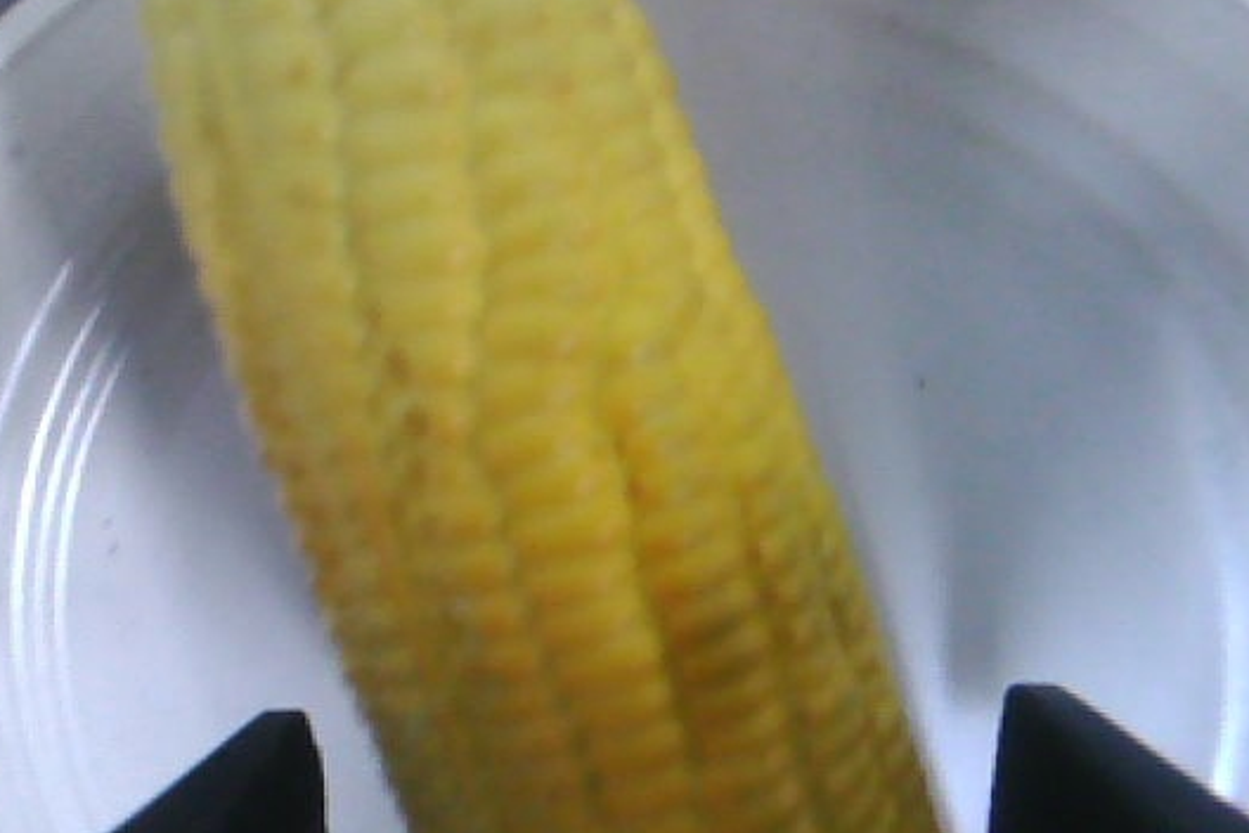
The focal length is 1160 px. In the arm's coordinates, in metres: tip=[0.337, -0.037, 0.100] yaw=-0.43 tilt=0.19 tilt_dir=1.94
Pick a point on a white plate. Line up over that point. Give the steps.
White plate: at (1205, 389)
Going straight down, the gripper lands at: (661, 771)
Offset right in the picture: about 0.056 m
Offset up in the picture: about 0.039 m
Picture right, in the arm's axes = (cos(yaw), sin(yaw)) = (cos(-0.43), sin(-0.43)) = (0.909, -0.417)
Picture up, in the arm's axes = (-sin(yaw), cos(yaw)) = (0.417, 0.909)
Move = offset right * picture right + offset up * picture up = 0.056 * (0.909, -0.417) + 0.039 * (0.417, 0.909) = (0.067, 0.012) m
New position = tip + move = (0.337, -0.037) + (0.067, 0.012) = (0.404, -0.025) m
Distance to move = sqrt(0.067^2 + 0.012^2) = 0.068 m
Already lined up (within 0.02 m)? 0.068 >= 0.02, so no
